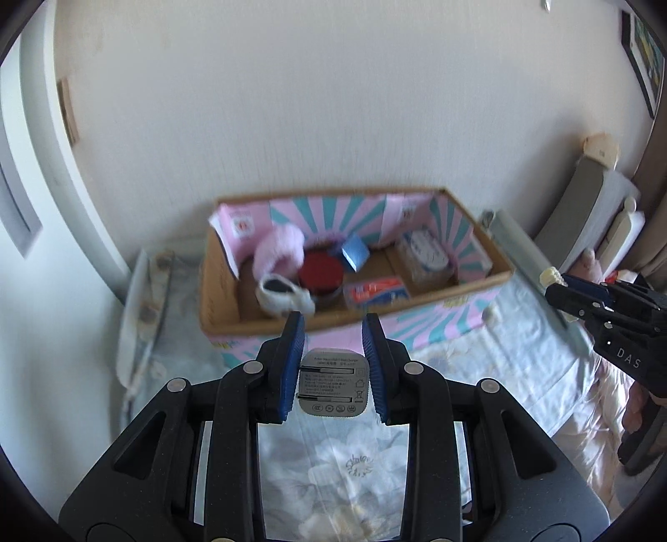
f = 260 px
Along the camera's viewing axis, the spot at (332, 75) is 8 in out.
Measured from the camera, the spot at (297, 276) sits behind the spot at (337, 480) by 4 in.
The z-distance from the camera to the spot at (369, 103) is 10 in.
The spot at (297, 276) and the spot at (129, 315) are 10 in apart.
